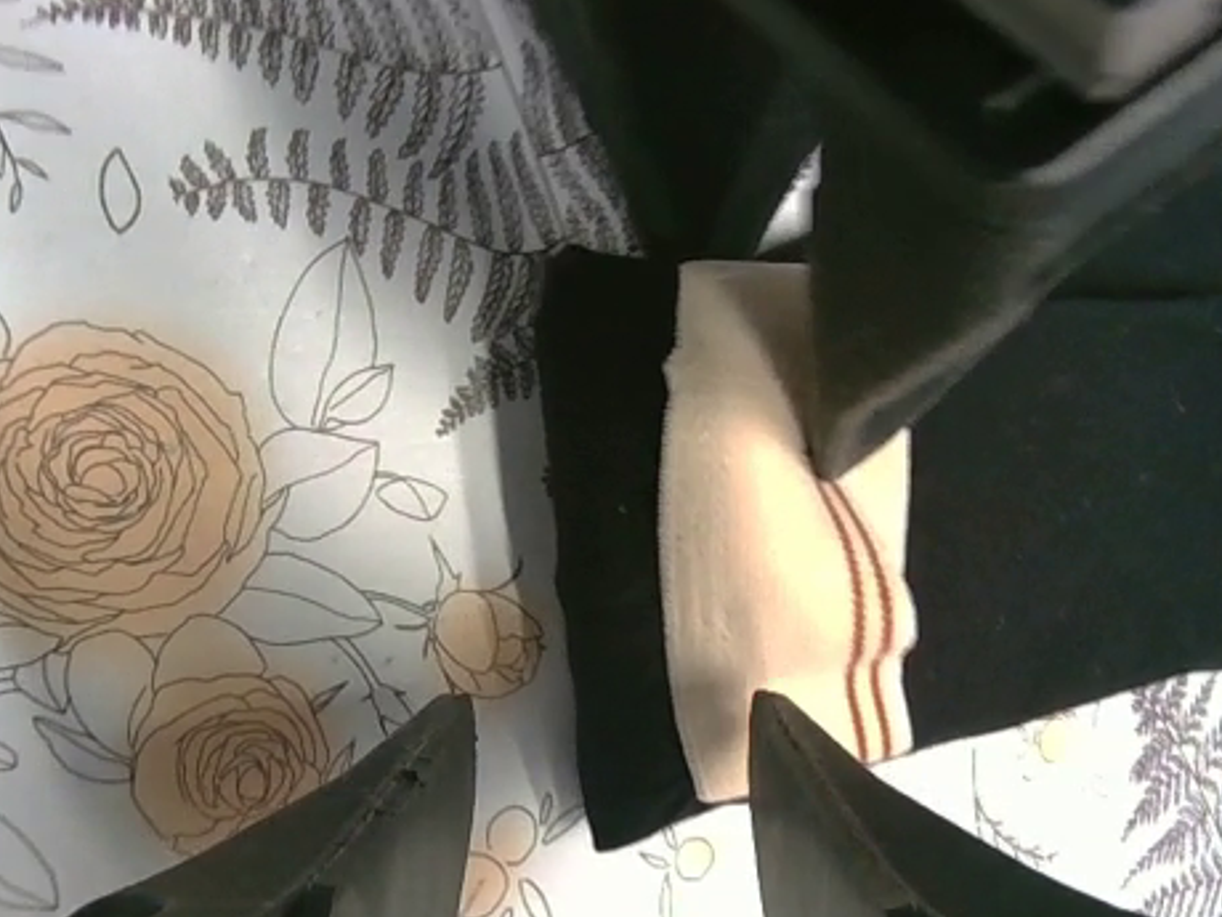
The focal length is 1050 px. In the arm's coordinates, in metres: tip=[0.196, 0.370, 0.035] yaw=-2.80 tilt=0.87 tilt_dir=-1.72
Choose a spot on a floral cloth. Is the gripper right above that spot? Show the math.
Floral cloth: pixel (160, 232)
Going straight down, the gripper lands at: (581, 703)
Gap right in the picture ≈ -0.054 m
Gap up in the picture ≈ 0.065 m
Picture right, in the arm's axes = (cos(yaw), sin(yaw)) = (cos(-2.80), sin(-2.80)) = (-0.942, -0.335)
Picture up, in the arm's axes = (-sin(yaw), cos(yaw)) = (0.335, -0.942)
Move = gap right · picture right + gap up · picture up = -0.054 · (-0.942, -0.335) + 0.065 · (0.335, -0.942) = (0.073, -0.043) m
Goal = tip + move = (0.196, 0.370) + (0.073, -0.043) = (0.269, 0.327) m
Length of the move = √(0.073² + (-0.043)²) = 0.085 m
Lined up (within 0.02 m)? 0.085 ≥ 0.02, so no
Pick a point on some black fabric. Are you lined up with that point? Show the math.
Black fabric: pixel (1111, 516)
Going straight down, the gripper lands at: (581, 703)
Gap right in the picture ≈ 0.115 m
Gap up in the picture ≈ 0.025 m
Picture right, in the arm's axes = (cos(yaw), sin(yaw)) = (cos(-2.80), sin(-2.80)) = (-0.942, -0.335)
Picture up, in the arm's axes = (-sin(yaw), cos(yaw)) = (0.335, -0.942)
Move = gap right · picture right + gap up · picture up = 0.115 · (-0.942, -0.335) + 0.025 · (0.335, -0.942) = (-0.100, -0.062) m
Goal = tip + move = (0.196, 0.370) + (-0.100, -0.062) = (0.096, 0.308) m
Length of the move = √((-0.100)² + (-0.062)²) = 0.118 m
Lined up (within 0.02 m)? 0.118 ≥ 0.02, so no
